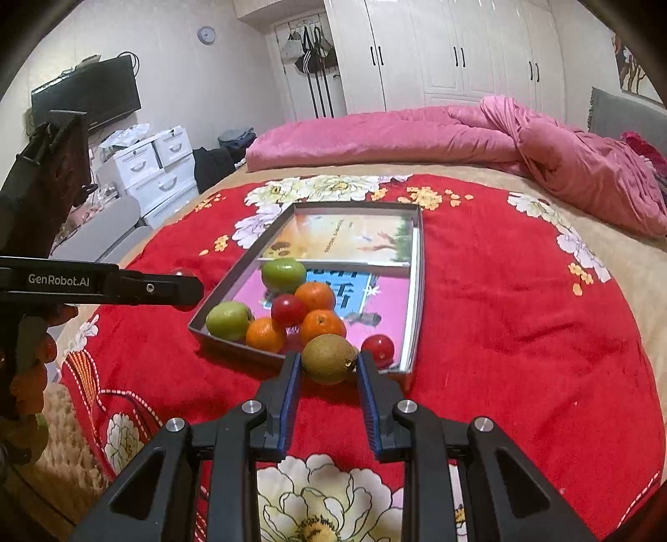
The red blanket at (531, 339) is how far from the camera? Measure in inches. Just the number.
7.9
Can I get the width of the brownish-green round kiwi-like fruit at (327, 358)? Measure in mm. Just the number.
24
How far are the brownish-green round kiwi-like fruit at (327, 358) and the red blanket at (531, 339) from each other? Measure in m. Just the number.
0.227
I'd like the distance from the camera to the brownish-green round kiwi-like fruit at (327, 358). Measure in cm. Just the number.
11.2
